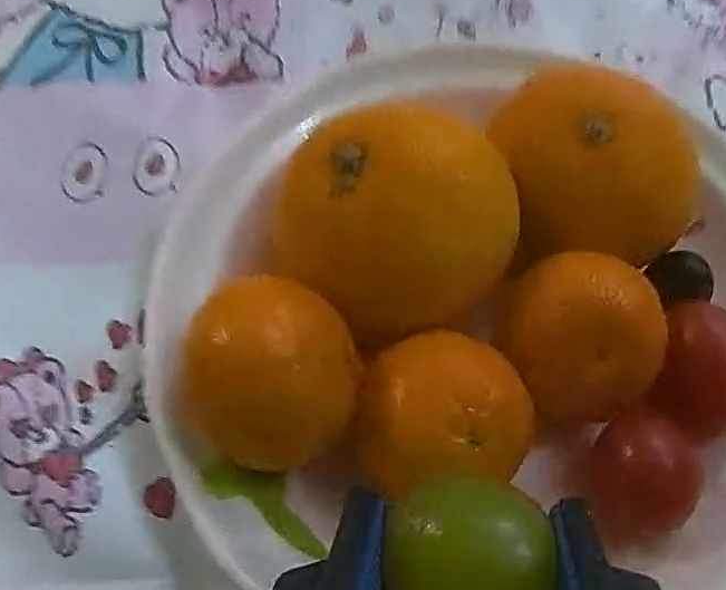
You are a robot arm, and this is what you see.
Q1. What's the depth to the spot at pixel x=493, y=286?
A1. roughly 16.7 cm

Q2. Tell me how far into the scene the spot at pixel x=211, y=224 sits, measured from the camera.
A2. roughly 18.0 cm

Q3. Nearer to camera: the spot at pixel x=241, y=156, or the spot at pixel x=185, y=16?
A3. the spot at pixel x=241, y=156

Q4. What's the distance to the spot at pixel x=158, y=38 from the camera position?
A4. roughly 21.2 cm

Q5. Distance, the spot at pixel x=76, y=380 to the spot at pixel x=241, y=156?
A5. roughly 7.5 cm

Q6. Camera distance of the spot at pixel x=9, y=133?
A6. roughly 18.9 cm

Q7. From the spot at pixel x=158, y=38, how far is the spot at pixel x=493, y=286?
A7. roughly 13.9 cm

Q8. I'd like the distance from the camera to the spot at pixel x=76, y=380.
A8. roughly 16.7 cm

